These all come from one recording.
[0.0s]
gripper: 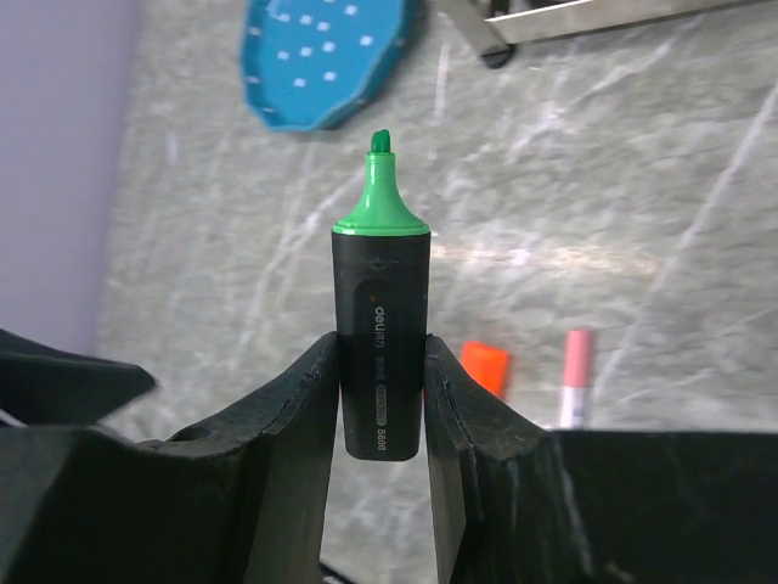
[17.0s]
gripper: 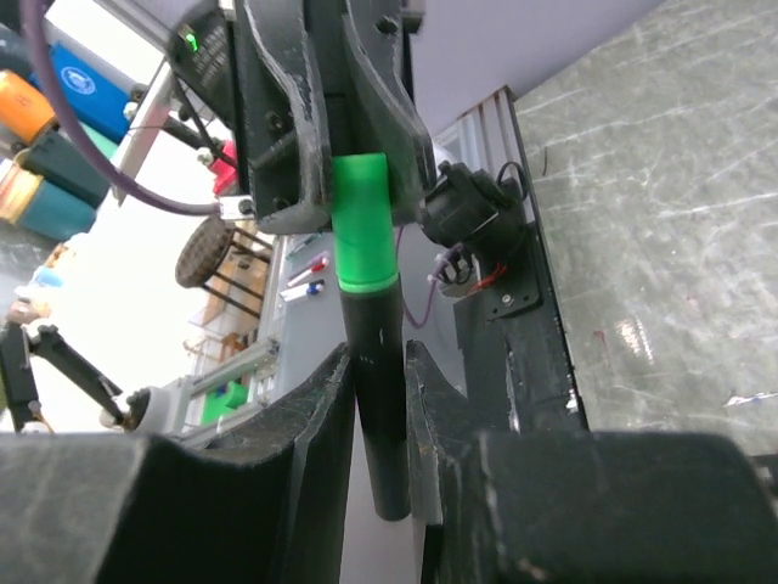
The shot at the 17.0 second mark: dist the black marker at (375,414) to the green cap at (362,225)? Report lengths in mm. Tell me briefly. I get 51 millimetres.
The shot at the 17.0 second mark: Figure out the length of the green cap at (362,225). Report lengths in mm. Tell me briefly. About 32 millimetres, I think.
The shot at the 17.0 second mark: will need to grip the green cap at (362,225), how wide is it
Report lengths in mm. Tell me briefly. Best guess: 13 millimetres.
